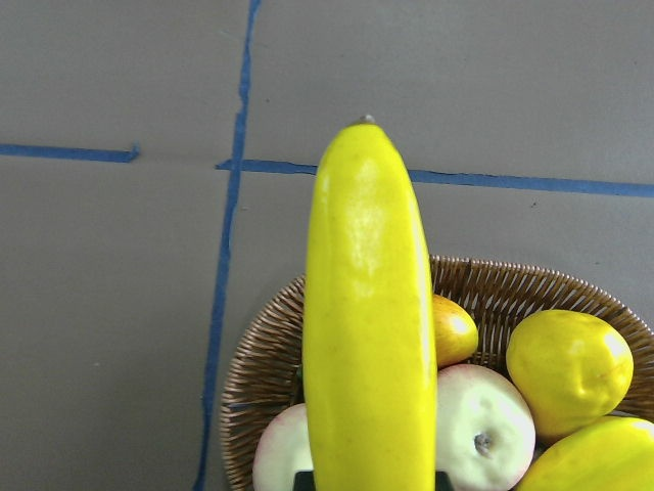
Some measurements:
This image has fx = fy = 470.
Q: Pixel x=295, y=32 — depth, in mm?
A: 452
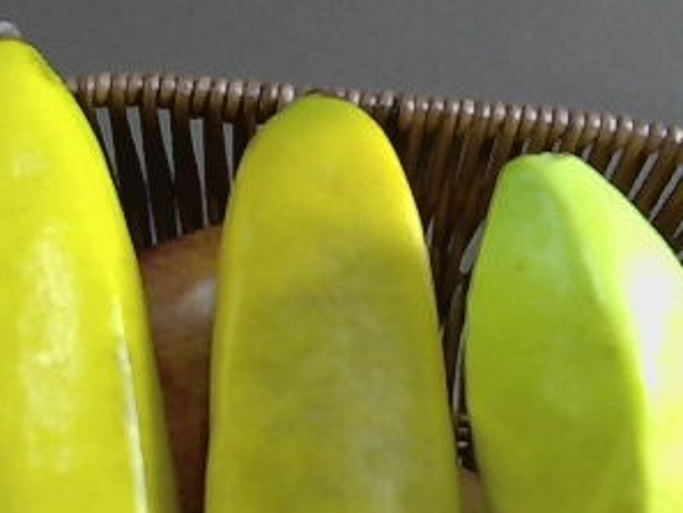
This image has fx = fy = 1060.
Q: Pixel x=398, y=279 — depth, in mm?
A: 159
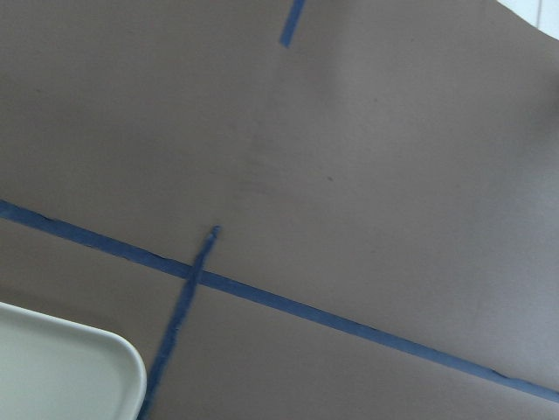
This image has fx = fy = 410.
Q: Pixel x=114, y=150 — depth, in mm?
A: 282
